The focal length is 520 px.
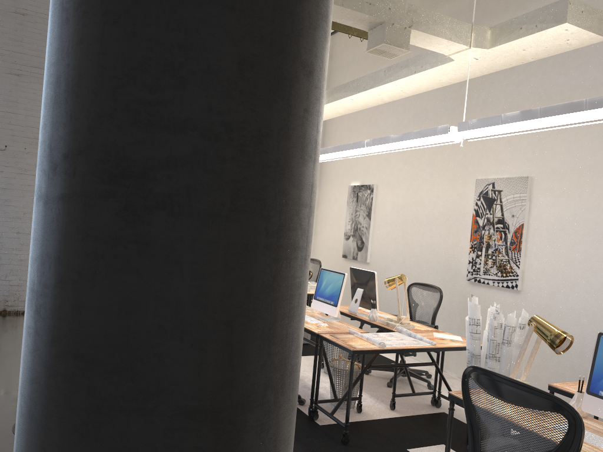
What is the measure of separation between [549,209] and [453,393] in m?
2.94

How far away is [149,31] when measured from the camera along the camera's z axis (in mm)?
777

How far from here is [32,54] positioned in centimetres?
734

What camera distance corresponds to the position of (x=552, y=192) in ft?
17.0

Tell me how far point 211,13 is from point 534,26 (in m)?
3.56

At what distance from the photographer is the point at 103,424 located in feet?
2.59

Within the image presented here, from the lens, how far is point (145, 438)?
0.79 m

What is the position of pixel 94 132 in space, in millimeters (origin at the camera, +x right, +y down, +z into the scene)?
(-314, -154, 793)

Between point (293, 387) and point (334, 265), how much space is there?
788cm

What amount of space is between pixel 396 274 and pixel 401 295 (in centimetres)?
32

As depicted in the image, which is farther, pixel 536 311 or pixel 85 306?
pixel 536 311

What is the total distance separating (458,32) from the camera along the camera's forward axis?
156 inches

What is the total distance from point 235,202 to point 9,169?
7.65 meters

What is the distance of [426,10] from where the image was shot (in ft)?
12.5

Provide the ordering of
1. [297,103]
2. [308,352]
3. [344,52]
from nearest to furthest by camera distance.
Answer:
[297,103], [308,352], [344,52]

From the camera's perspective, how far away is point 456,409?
4966 mm

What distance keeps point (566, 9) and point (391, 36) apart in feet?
3.75

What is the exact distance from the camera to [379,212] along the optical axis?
7.78 meters

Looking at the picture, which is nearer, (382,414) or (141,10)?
(141,10)

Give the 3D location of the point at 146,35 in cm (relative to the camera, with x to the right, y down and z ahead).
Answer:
(-23, -30, 78)

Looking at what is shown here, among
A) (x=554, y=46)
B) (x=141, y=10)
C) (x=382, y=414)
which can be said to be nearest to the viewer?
(x=141, y=10)

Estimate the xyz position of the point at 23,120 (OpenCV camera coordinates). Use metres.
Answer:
(-3.91, -1.60, 7.33)

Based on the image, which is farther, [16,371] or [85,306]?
[16,371]
